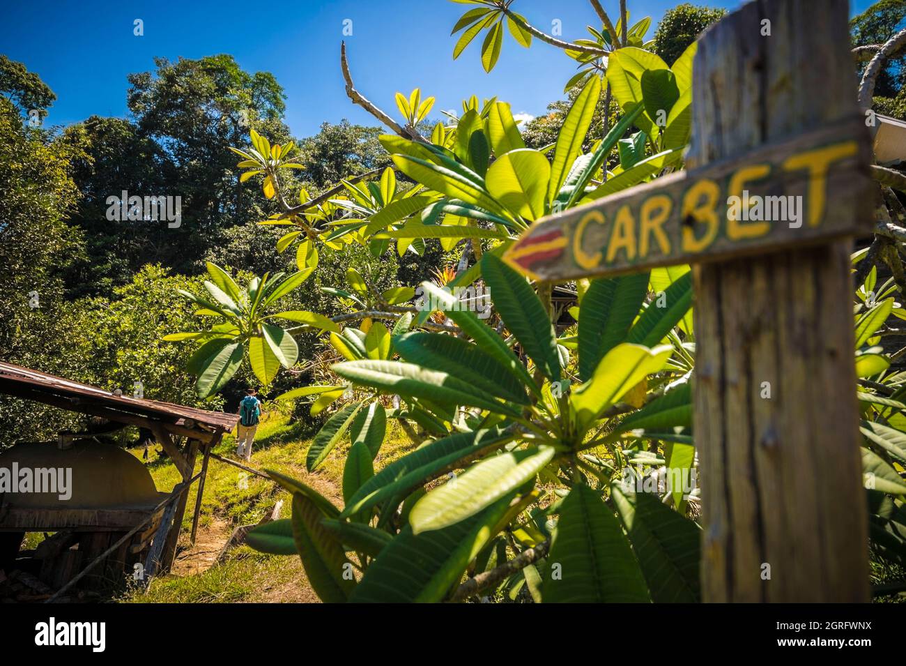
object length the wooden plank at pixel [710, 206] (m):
0.450
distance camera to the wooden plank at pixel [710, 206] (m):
0.646
